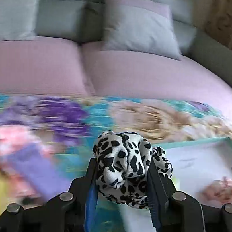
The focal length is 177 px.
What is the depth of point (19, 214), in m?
0.060
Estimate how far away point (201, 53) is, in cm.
100.9
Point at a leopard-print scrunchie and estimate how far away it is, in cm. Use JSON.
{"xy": [127, 167], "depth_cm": 10.0}
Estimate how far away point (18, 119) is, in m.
0.307
